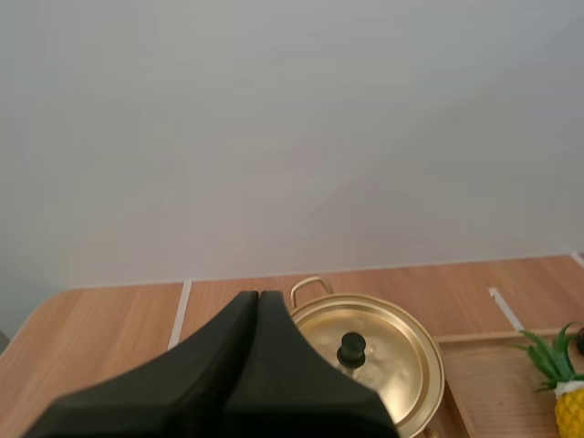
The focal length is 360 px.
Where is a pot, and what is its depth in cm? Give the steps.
Pixel: (383, 360)
Opposite edges: (326, 295), (438, 407)
Span in the image = sqrt((438 - 326)^2 + (407 - 295)^2) = 158 px
Physical span: about 15.7 cm
Distance from the camera = focal length * physical span / span in the image = 360 * 15.7 / 158 = 35.8 cm
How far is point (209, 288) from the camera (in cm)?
53.1
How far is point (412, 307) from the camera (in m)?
0.488
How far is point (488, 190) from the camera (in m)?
0.483
